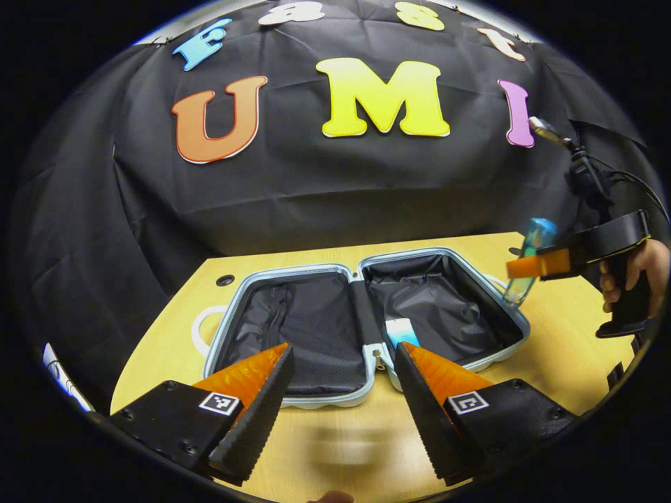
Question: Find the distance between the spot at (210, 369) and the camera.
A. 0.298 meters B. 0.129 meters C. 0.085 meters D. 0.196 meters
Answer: D. 0.196 meters

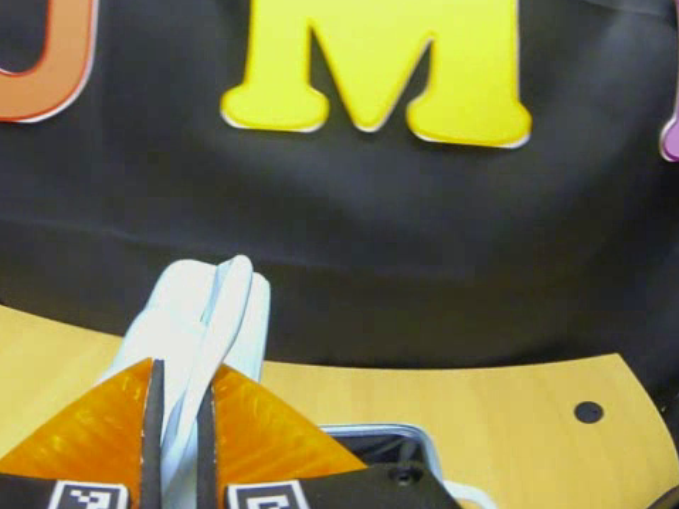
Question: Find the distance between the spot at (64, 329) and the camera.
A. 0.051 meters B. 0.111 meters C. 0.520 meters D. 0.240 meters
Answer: C. 0.520 meters

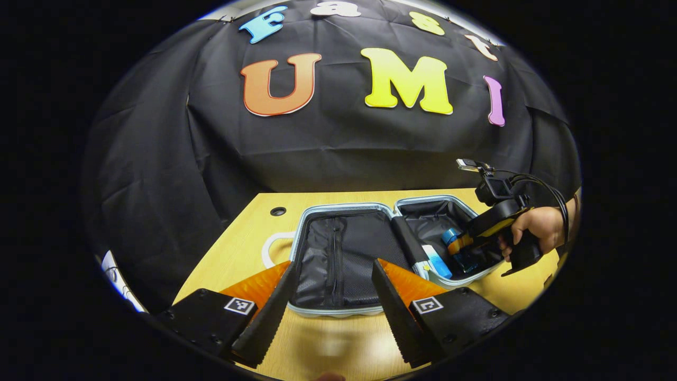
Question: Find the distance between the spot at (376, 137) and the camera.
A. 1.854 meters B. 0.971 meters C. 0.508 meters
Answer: C. 0.508 meters

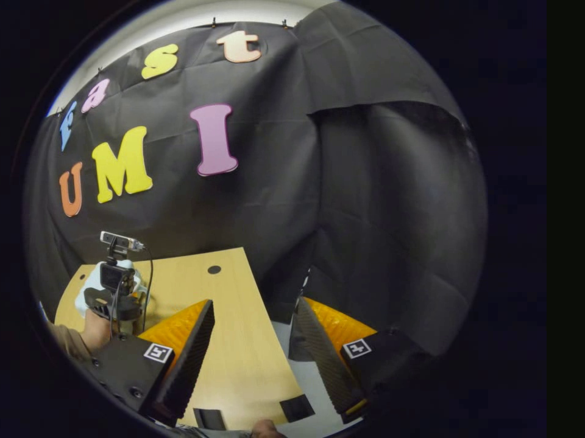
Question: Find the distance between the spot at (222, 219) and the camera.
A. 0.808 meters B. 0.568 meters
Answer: A. 0.808 meters

